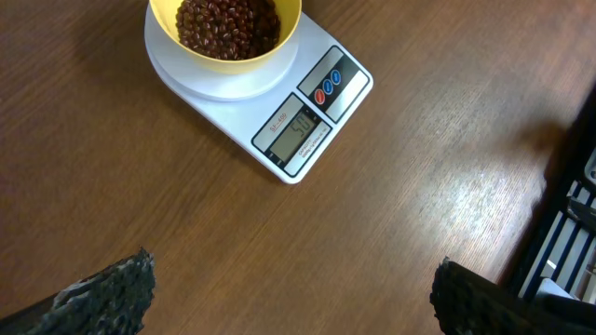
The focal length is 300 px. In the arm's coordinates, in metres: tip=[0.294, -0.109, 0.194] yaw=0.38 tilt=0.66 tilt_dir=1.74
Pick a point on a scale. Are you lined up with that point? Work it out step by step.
Scale: at (282, 106)
Spot straight below the gripper: (263, 240)
Gap right in the picture ≈ 0.013 m
Gap up in the picture ≈ 0.130 m
Picture right, in the arm's axes = (cos(yaw), sin(yaw)) = (cos(0.38), sin(0.38)) = (0.929, 0.371)
Picture up, in the arm's axes = (-sin(yaw), cos(yaw)) = (-0.371, 0.929)
Move = gap right × picture right + gap up × picture up = 0.013 × (0.929, 0.371) + 0.130 × (-0.371, 0.929) = (-0.036, 0.126) m
Goal = tip + move = (0.294, -0.109) + (-0.036, 0.126) = (0.258, 0.017) m
Length of the move = √((-0.036)² + 0.126²) = 0.131 m
Lined up (within 0.02 m)? 0.131 ≥ 0.02, so no
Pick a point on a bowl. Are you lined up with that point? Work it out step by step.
Bowl: at (218, 66)
Spot straight below the gripper: (263, 240)
Gap right in the picture ≈ -0.044 m
Gap up in the picture ≈ 0.140 m
Picture right, in the arm's axes = (cos(yaw), sin(yaw)) = (cos(0.38), sin(0.38)) = (0.929, 0.371)
Picture up, in the arm's axes = (-sin(yaw), cos(yaw)) = (-0.371, 0.929)
Move = gap right × picture right + gap up × picture up = -0.044 × (0.929, 0.371) + 0.140 × (-0.371, 0.929) = (-0.093, 0.114) m
Goal = tip + move = (0.294, -0.109) + (-0.093, 0.114) = (0.201, 0.005) m
Length of the move = √((-0.093)² + 0.114²) = 0.147 m
Lined up (within 0.02 m)? 0.147 ≥ 0.02, so no
